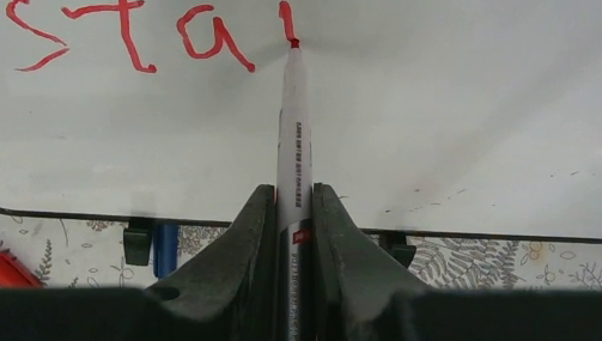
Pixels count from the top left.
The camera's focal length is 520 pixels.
A string stretched from pixel column 95, row 72 to pixel column 575, row 187 would measure 24 centimetres.
Comparing pixel column 456, row 109 and pixel column 290, row 290, the more distant object is pixel column 456, row 109.
From where the picture was taken, pixel column 575, row 187 is about 28 centimetres away.
In this image, the depth of pixel column 12, row 233 is roughly 31 centimetres.
Pixel column 139, row 212 appears at a camera distance of 29 centimetres.
